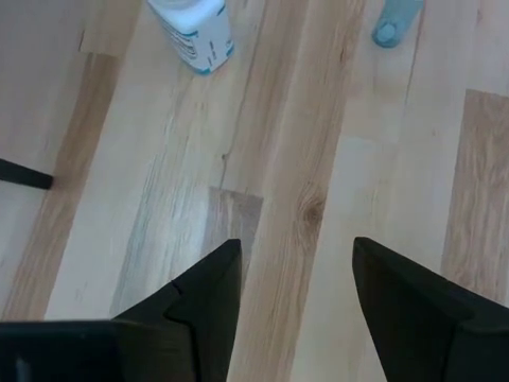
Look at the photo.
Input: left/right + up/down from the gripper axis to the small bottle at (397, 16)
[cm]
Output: Move 7.8cm right and 9.0cm up.
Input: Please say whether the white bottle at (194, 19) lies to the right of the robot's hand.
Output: no
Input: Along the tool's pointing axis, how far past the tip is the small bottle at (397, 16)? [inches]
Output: 6.4in along the approach axis.
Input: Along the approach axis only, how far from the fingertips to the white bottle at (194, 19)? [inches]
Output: 5.1in.
